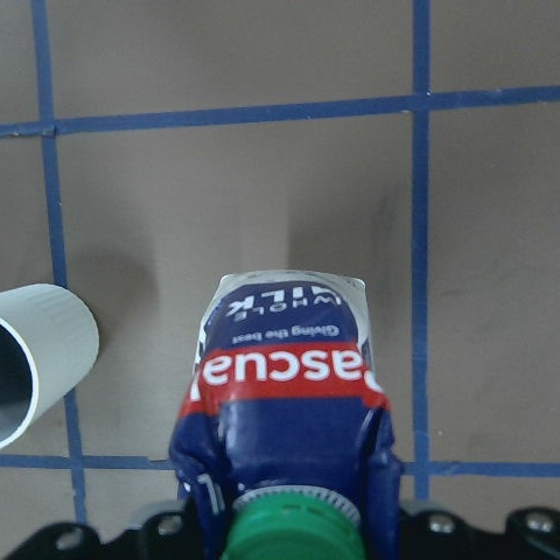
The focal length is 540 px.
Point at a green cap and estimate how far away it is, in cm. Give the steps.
Location: (285, 525)
Endpoints: (231, 526), (355, 526)
Size in the image = 355 - 231 = 124 px
Real size ≈ 2.6 cm
Distance = focal length × real size / size in the image = 540 × 2.6 / 124 = 11.3 cm
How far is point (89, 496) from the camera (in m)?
0.400
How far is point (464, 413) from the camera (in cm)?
35.5
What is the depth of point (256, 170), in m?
0.348
